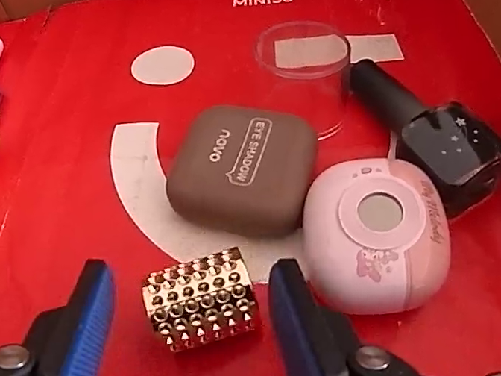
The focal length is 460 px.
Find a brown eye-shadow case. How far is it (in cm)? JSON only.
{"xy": [241, 171], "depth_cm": 15.2}
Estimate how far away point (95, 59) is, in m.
0.243
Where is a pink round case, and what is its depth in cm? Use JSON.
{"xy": [374, 227], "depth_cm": 12.3}
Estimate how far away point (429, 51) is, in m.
0.195
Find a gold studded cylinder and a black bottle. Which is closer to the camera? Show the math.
Gold studded cylinder: pixel (200, 301), depth ~ 11.4 cm
Black bottle: pixel (442, 136), depth ~ 14.2 cm
Depths: 11.4 < 14.2
Closer to the camera: gold studded cylinder
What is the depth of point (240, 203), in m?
0.147
